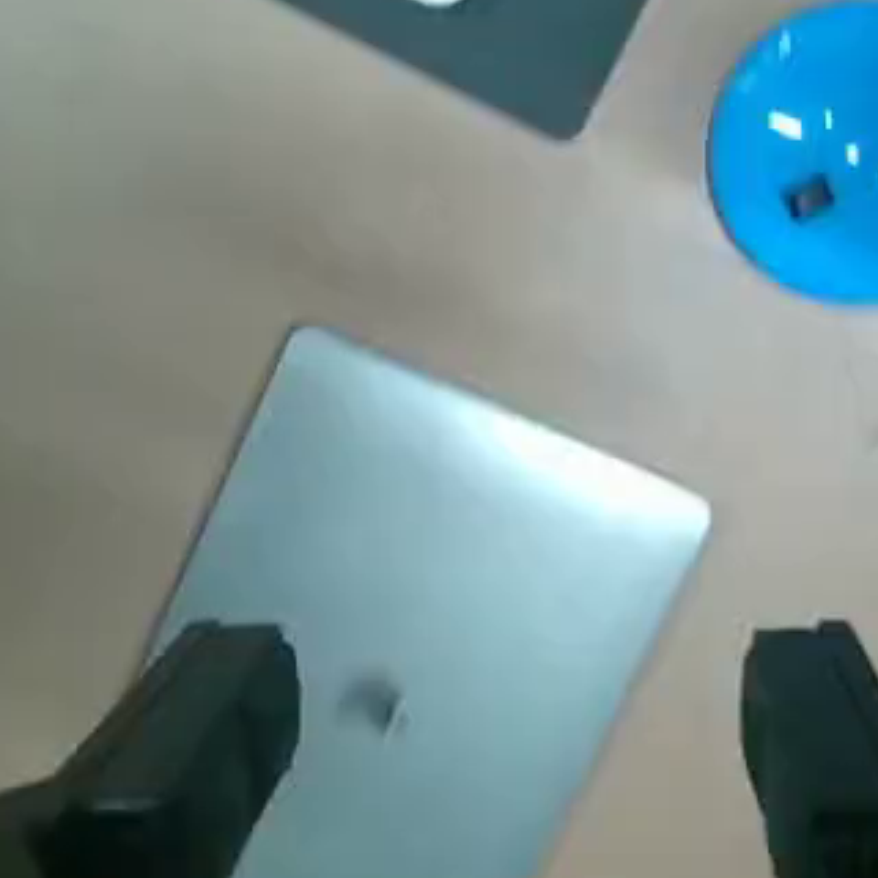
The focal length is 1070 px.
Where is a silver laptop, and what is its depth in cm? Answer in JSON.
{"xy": [467, 577], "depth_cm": 50.0}
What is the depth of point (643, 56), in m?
0.472
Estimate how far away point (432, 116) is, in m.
0.471
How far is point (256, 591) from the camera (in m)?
0.495
